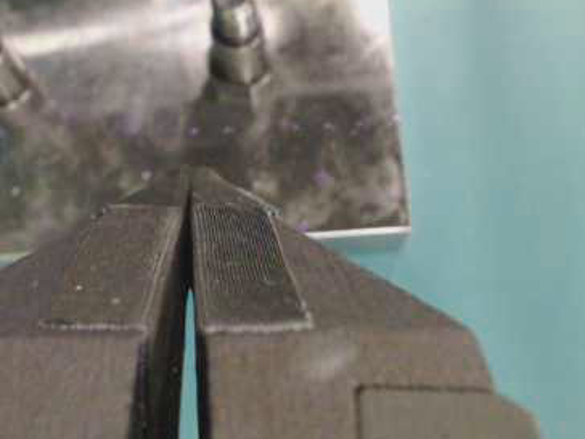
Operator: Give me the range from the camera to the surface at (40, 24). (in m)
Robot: The camera is 0.306 metres from the surface at (40, 24).
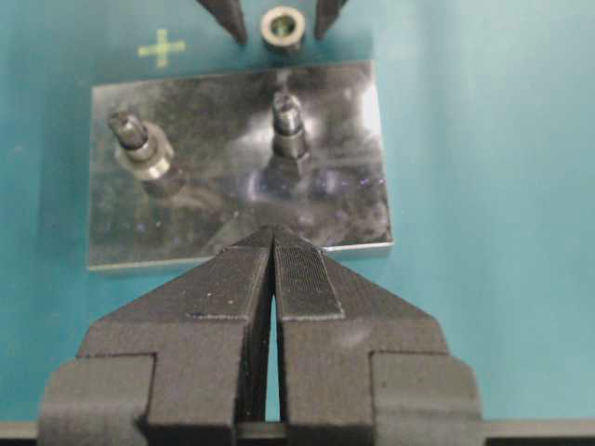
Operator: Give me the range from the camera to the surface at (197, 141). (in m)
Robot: The camera is 0.302 metres from the surface at (197, 141).
